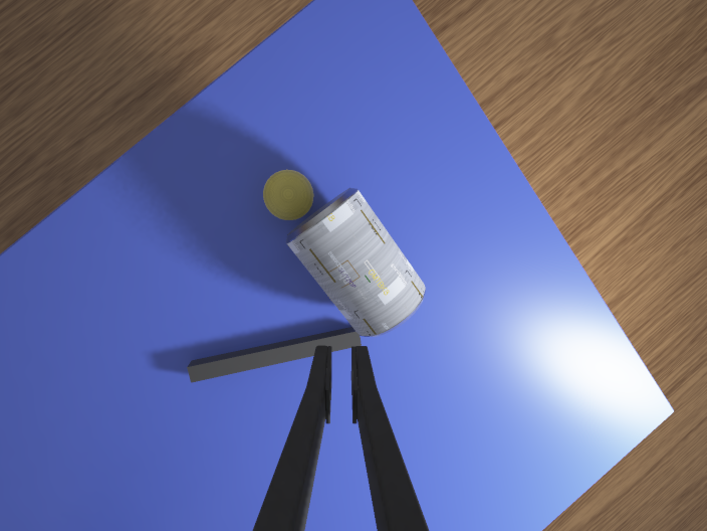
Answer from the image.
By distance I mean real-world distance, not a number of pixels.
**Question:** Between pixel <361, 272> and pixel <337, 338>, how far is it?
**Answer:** approx. 9.7 cm

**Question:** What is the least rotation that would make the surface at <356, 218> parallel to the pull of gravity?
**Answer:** approx. 61°

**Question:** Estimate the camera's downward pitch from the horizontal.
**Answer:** approx. 76°

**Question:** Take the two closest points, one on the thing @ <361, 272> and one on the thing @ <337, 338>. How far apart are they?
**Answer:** approx. 1.1 cm

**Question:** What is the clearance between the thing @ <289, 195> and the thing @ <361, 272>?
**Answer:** approx. 0.4 cm

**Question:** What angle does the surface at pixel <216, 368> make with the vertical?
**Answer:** approx. 90°

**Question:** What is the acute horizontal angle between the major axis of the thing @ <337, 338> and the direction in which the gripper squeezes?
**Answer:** approx. 9°

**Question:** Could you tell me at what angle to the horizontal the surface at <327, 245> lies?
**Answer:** approx. 19°

